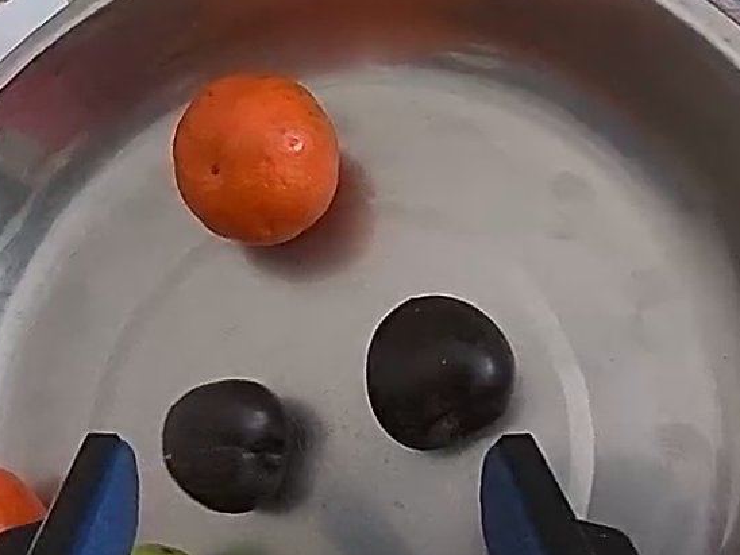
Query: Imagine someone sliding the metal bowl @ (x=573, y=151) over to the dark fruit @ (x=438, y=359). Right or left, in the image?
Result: left
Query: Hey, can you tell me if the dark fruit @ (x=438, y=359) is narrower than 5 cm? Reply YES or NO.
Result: YES
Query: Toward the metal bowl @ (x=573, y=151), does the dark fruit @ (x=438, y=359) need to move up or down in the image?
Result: up
